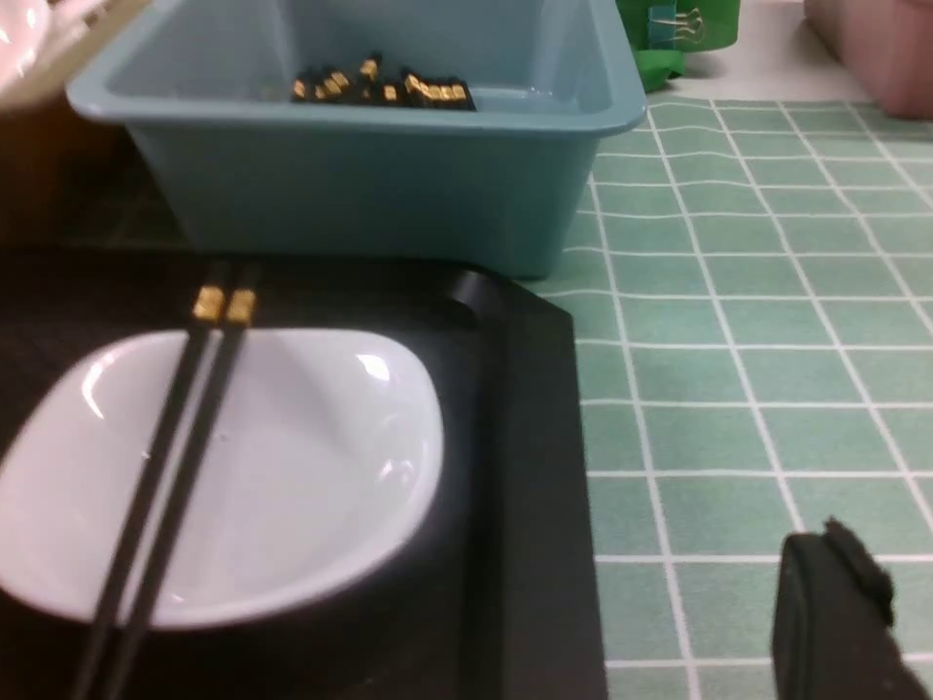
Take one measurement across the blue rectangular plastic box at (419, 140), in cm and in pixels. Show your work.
Actual size ≈ 18.1 cm
Edge pixels: (133, 140), (601, 140)
Size in the image = 601 − 133 = 468 px
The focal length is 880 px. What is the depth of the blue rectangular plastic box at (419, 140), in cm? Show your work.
Distance from the camera = focal length × actual size ÷ size in the image = 880 × 18.1 ÷ 468 = 34.0 cm
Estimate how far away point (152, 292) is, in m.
0.38
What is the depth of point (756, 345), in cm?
39.4
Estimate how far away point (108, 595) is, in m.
0.24
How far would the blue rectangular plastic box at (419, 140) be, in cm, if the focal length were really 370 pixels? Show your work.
Distance from the camera = focal length × actual size ÷ size in the image = 370 × 18.1 ÷ 468 = 14.3 cm
